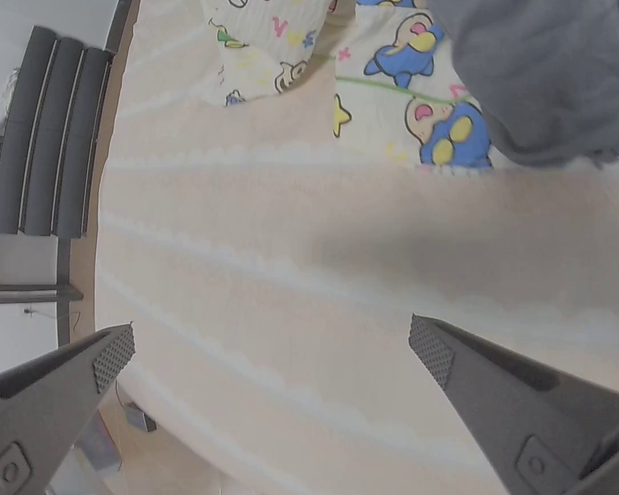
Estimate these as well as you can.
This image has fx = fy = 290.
Q1. Do you think the point at (8,209) or the point at (127,391) is closer to the camera? Answer in a sentence.
A1. It looks like the point at (127,391) is nearer.

Q2. Need depth of the point at (278,129) from the camera. Answer in millimetres. Tell me briefly.
A2. 196 mm from the camera.

Q3. Compute the norm of the vector from the point at (8,209) to the point at (351,256). Answer in millimetres. Tell me briefly.
A3. About 1765 mm, straight-line.

Q4. I want the one farther from the camera, the point at (394,155) or the point at (285,240). Answer in a sentence.
A4. The point at (285,240) is deeper.

Q5. The point at (394,155) to the point at (377,309), how far (millimetres)? Tell me briefly.
A5. 84 mm

Q6. how far is the point at (285,240) from the point at (127,391) in real life
Answer in millimetres. Tell me briefly.
A6. About 309 mm, straight-line.

